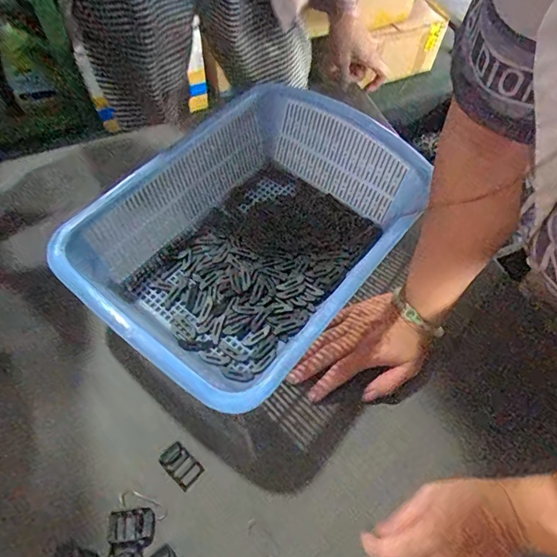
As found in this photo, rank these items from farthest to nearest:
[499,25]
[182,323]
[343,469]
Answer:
[182,323] → [343,469] → [499,25]

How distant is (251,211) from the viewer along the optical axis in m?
0.574

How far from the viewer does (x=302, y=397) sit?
0.457m

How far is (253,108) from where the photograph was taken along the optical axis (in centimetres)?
54.6

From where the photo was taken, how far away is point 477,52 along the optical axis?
0.278 meters

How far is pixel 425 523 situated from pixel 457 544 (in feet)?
0.082

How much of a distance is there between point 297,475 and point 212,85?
4.623ft

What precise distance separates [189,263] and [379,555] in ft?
1.145

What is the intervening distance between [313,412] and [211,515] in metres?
0.133

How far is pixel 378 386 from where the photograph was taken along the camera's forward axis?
451mm

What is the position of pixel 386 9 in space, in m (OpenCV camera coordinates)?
(0.361, -0.896, 1.482)

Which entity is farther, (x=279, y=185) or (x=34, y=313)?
(x=279, y=185)

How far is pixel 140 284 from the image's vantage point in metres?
0.513

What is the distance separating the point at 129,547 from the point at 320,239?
37.0cm

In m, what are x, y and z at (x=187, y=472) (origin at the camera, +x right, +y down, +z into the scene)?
(-0.085, 0.182, 0.416)

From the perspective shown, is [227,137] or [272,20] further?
[272,20]

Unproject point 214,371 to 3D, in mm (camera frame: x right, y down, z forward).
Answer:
(-66, 96, 461)

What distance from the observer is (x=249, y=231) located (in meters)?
0.554

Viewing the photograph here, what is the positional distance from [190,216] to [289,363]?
263 millimetres

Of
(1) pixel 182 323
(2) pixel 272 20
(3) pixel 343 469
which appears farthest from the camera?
(2) pixel 272 20

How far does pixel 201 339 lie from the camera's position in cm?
48.2

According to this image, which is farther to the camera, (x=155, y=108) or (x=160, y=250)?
(x=155, y=108)

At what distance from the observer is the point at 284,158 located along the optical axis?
59.8 cm
